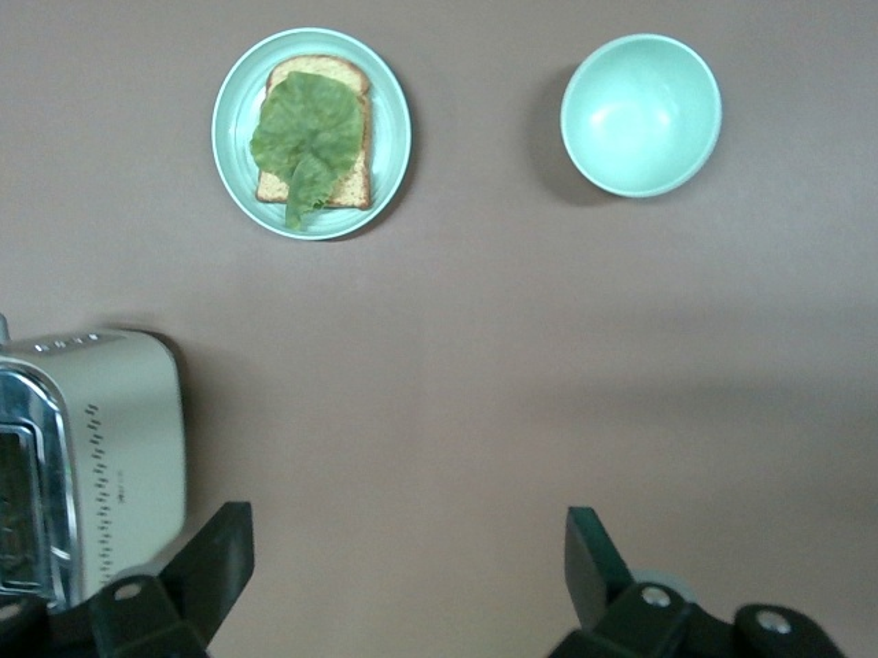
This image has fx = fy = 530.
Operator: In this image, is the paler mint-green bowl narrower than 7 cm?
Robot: No.
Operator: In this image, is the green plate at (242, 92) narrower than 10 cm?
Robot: No.
